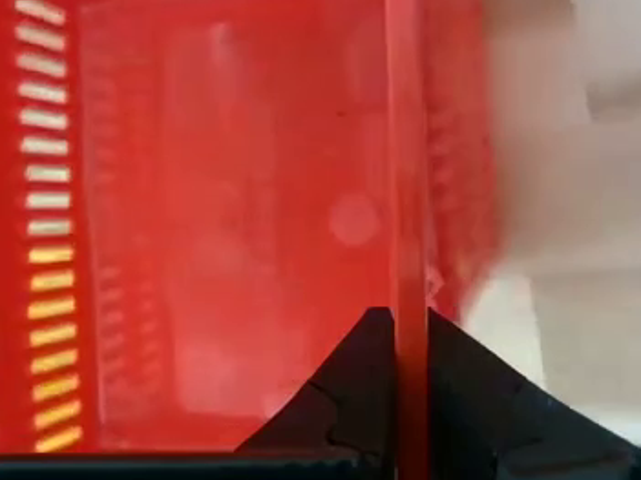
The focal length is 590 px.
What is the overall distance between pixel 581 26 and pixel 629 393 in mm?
109

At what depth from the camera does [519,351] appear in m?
0.196

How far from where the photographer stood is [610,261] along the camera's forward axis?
171mm

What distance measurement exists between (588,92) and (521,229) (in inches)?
1.82

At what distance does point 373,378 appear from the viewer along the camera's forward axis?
76mm

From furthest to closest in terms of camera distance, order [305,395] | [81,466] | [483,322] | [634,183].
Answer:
[483,322] → [634,183] → [305,395] → [81,466]

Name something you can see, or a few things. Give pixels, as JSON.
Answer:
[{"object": "red basket", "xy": [117, 188]}]

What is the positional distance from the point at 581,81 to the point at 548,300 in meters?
0.068

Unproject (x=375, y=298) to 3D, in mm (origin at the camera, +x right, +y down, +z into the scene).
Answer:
(16, 17, 172)

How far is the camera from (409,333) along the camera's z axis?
0.084 m

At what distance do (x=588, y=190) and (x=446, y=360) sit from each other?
0.371 feet

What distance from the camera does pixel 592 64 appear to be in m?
0.163

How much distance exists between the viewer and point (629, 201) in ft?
0.538

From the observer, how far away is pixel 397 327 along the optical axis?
84 millimetres

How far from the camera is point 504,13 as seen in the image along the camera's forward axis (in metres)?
0.176

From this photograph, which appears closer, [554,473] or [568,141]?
[554,473]

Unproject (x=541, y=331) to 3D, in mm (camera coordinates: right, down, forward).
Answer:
(72, 30, 189)

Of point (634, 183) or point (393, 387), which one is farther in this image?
point (634, 183)
